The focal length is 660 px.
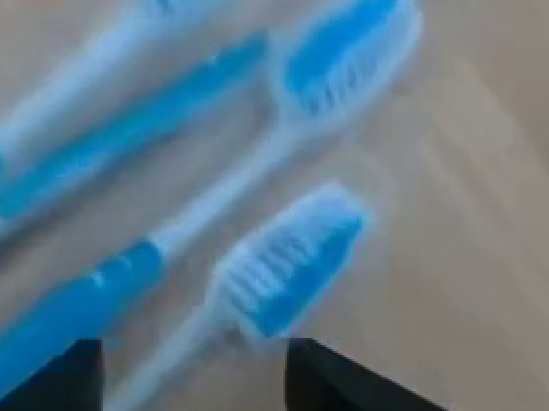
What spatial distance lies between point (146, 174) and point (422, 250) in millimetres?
54

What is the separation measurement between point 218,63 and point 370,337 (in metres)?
0.061

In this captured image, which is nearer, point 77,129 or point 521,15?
point 77,129

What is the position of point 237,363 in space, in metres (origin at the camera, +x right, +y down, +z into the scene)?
(-0.007, 0.029, 0.120)

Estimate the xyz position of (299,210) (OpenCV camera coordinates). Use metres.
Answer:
(0.004, 0.001, 0.128)

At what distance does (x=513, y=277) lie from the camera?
13.3 cm

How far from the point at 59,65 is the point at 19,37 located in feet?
0.035

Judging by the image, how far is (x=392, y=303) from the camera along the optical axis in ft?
0.419

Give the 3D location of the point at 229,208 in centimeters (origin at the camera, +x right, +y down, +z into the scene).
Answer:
(-0.9, 0.1, 12.6)

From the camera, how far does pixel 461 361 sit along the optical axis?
12.7 cm

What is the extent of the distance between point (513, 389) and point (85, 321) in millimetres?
79

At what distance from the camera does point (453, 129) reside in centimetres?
13.9

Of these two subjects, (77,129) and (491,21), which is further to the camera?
(491,21)

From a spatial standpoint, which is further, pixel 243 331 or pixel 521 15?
pixel 521 15

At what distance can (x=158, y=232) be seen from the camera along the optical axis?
122 millimetres

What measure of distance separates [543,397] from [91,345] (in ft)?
0.272

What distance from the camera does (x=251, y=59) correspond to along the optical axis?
0.442ft

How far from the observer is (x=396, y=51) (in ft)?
0.460

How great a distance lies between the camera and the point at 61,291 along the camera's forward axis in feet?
0.372

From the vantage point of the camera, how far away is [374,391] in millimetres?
86

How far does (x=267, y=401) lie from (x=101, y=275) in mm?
38
